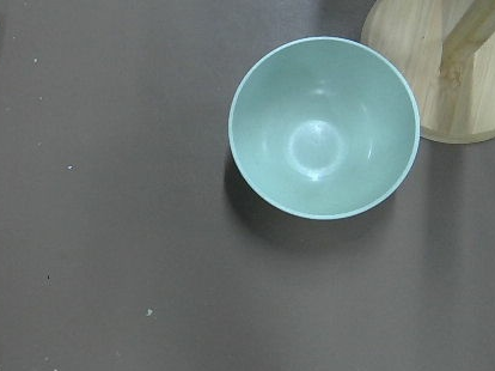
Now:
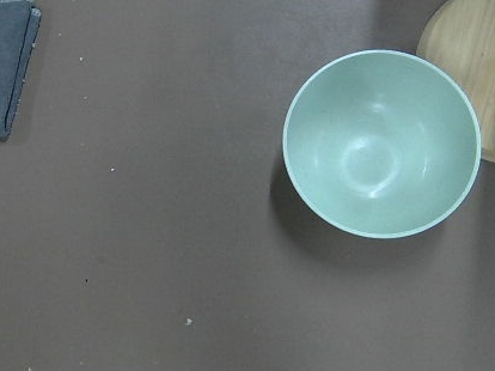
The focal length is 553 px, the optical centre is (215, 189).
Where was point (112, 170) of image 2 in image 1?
[70, 168]
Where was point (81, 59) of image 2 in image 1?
[36, 60]
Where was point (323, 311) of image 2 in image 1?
[280, 295]
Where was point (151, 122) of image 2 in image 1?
[105, 119]
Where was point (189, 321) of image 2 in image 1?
[150, 312]
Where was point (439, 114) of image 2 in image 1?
[380, 96]
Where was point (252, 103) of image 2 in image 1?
[204, 96]
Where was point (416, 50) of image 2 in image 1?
[360, 36]
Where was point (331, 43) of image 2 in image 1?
[278, 34]
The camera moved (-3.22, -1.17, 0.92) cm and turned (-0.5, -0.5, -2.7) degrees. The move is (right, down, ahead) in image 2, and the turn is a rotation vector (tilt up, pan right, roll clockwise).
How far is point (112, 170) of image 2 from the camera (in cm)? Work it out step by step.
Same point in image 1: (70, 168)
Lens distortion: small
Without the rotation = (70, 168) rotated by (0.5, 0.5, 2.7) degrees = (76, 157)
Shift in x = 76 - 112 = -36 px
Pixels from centre = 76 - 215 = -139 px
Depth = (focal length * move right - pixels from centre * move ahead) / shift = (553 * (-3.22) - (-139) * 0.92) / (-36) = (-1780.66 - (-127.88)) / (-36) = -1652.78 / (-36) = 45.9 cm
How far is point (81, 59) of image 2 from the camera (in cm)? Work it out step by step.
Same point in image 1: (36, 60)
Lens distortion: small
Without the rotation = (36, 60) rotated by (0.5, 0.5, 2.7) degrees = (47, 47)
Shift in x = 47 - 81 = -34 px
Pixels from centre = 47 - 215 = -168 px
Depth = (focal length * move right - pixels from centre * move ahead) / shift = (553 * (-3.22) - (-168) * 0.92) / (-34) = (-1780.66 - (-154.56)) / (-34) = -1626.1 / (-34) = 47.8 cm
